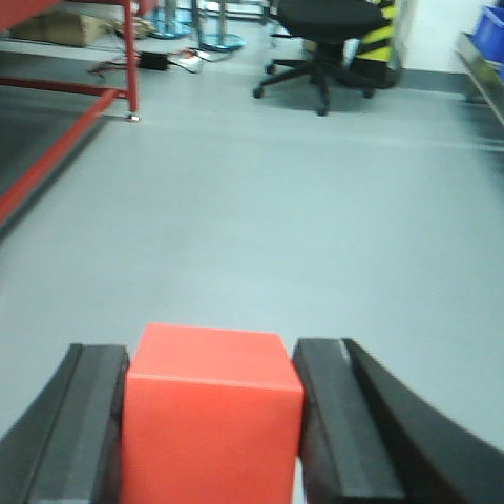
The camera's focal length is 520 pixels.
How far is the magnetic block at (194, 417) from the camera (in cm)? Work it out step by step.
Physical size ≈ 3.4 cm
Endpoints: (122, 412), (301, 425)
Apparent size = √((301 - 122)² + (425 - 412)²) = 179 px
Depth = focal length · physical size / apparent size = 520 · 3.4 / 179 = 9.9 cm
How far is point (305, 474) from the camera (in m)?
0.103
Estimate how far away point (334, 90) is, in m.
2.924
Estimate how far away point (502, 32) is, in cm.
219.8
